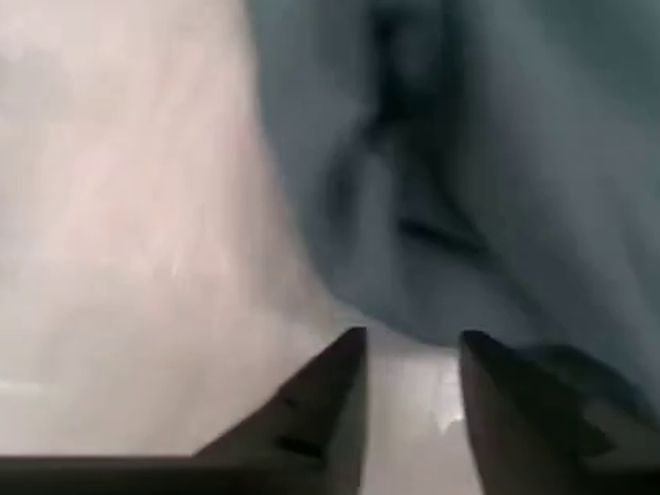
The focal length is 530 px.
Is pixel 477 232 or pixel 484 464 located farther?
pixel 477 232

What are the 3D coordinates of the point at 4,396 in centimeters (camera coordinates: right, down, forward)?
(-8.5, 3.9, 14.1)

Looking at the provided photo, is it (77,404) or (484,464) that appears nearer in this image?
(484,464)

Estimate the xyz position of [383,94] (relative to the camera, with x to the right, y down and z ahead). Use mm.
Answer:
(16, -44, 151)

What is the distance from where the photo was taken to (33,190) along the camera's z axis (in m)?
0.158

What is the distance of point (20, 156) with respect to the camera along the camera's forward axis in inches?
6.31

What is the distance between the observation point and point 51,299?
14.9cm

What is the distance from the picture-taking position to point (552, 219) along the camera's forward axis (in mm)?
138

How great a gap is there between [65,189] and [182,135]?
0.037 m

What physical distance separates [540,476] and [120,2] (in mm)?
178

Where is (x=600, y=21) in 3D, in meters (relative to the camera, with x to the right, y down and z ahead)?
(0.080, -0.066, 0.150)

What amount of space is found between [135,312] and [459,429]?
0.096 m

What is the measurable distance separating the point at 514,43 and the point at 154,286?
0.121 meters

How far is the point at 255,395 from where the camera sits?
14.3 cm

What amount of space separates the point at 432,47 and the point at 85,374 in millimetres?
131

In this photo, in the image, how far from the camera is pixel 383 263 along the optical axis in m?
0.142

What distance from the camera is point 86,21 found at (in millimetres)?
170

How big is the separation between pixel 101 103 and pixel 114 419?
0.310 ft

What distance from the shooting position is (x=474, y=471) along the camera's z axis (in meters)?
0.140

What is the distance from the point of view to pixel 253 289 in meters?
0.151
